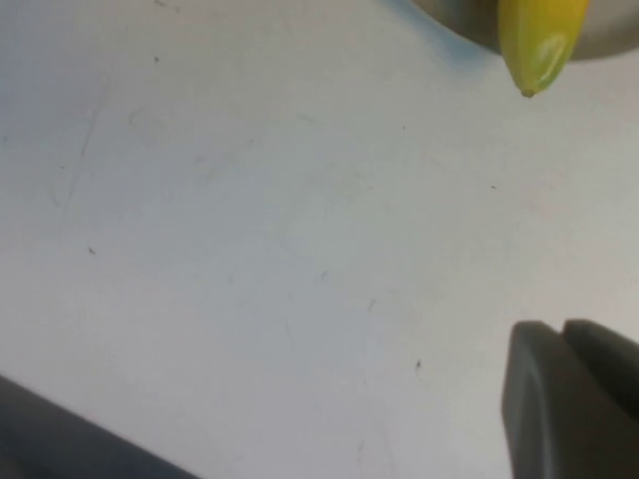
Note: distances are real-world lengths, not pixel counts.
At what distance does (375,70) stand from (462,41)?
0.042 meters

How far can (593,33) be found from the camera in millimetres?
304

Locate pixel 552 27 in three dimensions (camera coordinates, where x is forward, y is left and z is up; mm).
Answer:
(260, -92, 84)

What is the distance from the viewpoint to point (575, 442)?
0.251 ft

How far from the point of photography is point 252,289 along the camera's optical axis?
0.305 meters

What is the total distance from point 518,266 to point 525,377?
214mm

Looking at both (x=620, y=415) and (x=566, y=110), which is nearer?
(x=620, y=415)

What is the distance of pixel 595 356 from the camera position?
0.330ft

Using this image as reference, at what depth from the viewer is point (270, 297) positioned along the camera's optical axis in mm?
306

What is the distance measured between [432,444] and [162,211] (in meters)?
0.175

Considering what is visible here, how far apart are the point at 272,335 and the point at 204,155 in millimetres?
91

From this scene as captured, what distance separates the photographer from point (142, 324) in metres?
0.303

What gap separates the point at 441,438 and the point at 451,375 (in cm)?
3.3

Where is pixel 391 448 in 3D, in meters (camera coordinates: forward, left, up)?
(0.322, -0.036, -0.104)

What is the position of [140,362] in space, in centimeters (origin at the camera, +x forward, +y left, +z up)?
(30.5, 8.5, -5.9)

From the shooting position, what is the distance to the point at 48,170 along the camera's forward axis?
29.4cm

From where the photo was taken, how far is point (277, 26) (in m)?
0.299

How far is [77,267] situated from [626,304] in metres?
0.263

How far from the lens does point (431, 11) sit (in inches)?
11.67

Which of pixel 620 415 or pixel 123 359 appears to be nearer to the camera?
pixel 620 415

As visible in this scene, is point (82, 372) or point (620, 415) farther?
point (82, 372)
